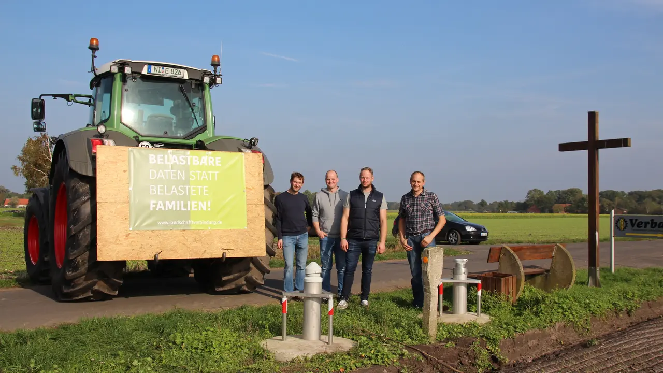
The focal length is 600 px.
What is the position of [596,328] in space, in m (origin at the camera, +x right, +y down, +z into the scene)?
(3.52, 1.89, 7.91)

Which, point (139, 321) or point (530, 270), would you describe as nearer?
point (139, 321)

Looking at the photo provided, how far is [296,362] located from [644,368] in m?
3.50

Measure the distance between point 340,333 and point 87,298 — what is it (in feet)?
12.7

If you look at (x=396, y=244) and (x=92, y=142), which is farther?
(x=396, y=244)

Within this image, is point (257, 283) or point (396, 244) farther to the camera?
point (396, 244)

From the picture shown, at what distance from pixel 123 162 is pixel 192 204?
3.33 feet

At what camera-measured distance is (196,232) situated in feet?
25.8

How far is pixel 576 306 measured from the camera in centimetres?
794

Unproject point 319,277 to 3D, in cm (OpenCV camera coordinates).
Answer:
(-12, 91, 594)

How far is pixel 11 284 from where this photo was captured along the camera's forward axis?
9836mm

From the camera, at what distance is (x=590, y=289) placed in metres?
9.38

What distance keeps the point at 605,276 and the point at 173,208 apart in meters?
8.40

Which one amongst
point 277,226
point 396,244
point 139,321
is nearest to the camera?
point 139,321

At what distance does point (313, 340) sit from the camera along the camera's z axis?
5863 mm

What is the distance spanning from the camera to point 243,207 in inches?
322

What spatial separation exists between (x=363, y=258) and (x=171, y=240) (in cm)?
258

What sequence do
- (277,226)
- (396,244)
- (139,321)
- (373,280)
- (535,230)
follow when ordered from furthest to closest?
1. (535,230)
2. (396,244)
3. (373,280)
4. (277,226)
5. (139,321)

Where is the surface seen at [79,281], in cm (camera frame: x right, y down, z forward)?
(-327, 123, 773)

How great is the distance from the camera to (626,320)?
8.49 metres

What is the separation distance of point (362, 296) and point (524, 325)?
7.04 feet

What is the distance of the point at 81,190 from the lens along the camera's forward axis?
765 cm

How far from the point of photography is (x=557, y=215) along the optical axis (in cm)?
7344
